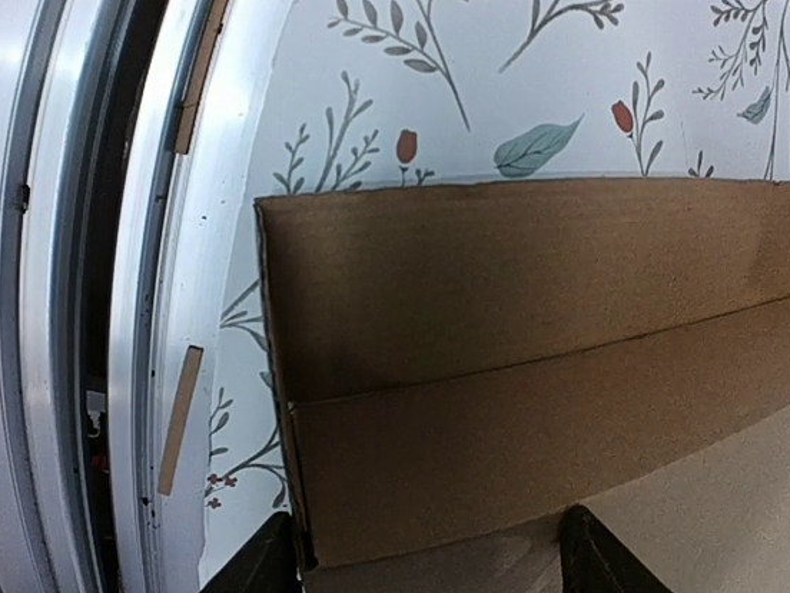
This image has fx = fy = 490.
Prompt: The small tan strip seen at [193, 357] right or left of gripper?
Response: Left

Prompt: Taking the box seen at [644, 351] as the fixed target, in which direction, right or left, must the small tan strip travel within the frame?
Response: Right

Prompt: Would a 1 inch advance along the gripper axis leave the fingertips short of the level of the box seen at [644, 351]?
Response: Yes

